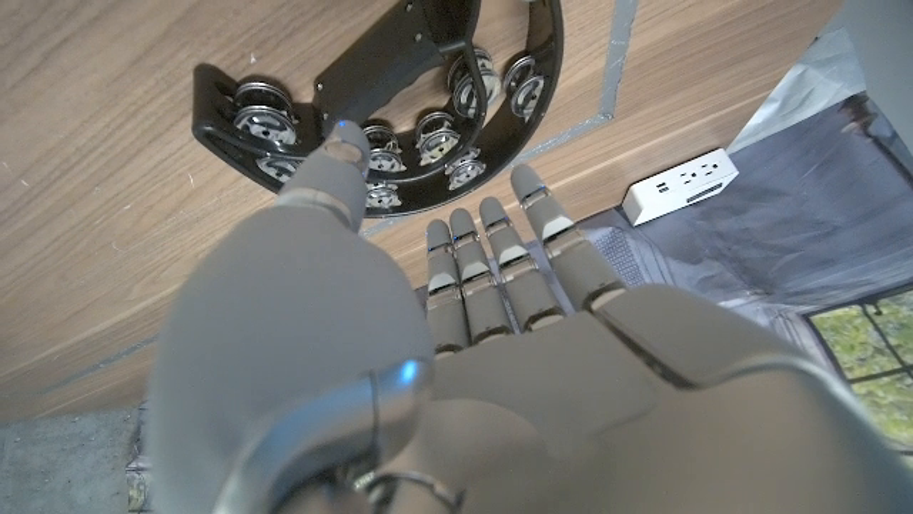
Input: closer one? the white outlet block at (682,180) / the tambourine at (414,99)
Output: the tambourine
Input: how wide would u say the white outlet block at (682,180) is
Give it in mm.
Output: 67 millimetres
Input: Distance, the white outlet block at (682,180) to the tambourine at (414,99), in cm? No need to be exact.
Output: 46 centimetres
